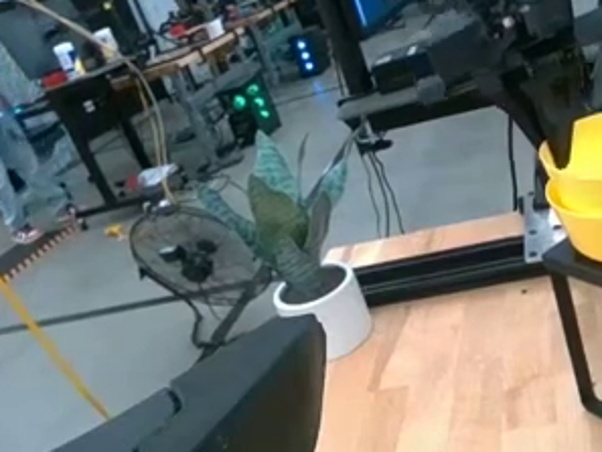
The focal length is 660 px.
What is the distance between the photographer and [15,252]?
4.791m

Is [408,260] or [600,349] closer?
[600,349]

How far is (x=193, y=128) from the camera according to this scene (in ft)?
16.071

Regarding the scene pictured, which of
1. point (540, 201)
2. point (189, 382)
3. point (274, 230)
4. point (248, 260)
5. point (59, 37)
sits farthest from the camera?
point (59, 37)

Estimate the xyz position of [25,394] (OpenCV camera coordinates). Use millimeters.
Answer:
(-1079, 671, 2874)

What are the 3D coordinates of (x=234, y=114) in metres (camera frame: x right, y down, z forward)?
(-0.469, -0.825, 4.987)

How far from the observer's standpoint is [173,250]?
256.6cm

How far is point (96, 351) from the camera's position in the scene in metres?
3.007

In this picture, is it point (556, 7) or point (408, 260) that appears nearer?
point (556, 7)

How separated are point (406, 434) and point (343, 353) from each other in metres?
0.163

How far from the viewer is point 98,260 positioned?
4.078 meters

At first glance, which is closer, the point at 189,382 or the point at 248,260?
the point at 189,382

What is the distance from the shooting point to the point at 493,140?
10.867ft

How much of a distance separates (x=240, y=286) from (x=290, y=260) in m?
1.995

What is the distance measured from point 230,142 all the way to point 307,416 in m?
5.013

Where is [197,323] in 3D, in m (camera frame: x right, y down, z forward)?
(-0.414, 0.405, 2.876)

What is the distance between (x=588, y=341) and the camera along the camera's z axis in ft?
1.928

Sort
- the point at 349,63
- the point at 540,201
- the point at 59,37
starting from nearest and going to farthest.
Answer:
1. the point at 540,201
2. the point at 349,63
3. the point at 59,37

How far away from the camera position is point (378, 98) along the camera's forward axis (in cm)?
113.6

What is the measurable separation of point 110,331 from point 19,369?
39.6cm

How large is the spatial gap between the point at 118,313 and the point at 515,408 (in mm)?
2919

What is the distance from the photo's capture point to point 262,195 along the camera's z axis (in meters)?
0.654

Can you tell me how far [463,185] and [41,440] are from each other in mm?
1932
